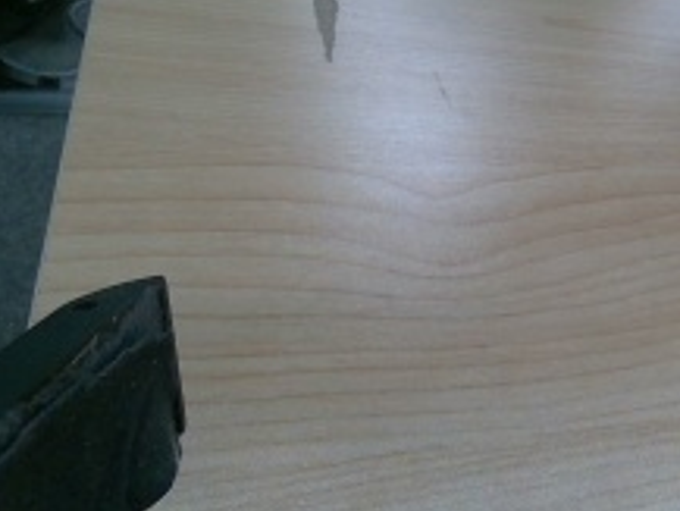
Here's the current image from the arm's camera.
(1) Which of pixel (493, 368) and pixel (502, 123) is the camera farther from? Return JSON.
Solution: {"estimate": "pixel (502, 123)"}
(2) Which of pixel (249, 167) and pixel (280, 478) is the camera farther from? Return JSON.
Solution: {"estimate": "pixel (249, 167)"}
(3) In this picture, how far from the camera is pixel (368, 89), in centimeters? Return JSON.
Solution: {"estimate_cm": 21.6}
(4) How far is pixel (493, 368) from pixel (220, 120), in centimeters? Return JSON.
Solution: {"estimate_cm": 10.3}
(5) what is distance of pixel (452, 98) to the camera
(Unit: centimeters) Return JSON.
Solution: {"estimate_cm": 21.8}
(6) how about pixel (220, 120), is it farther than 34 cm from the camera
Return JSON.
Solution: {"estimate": false}
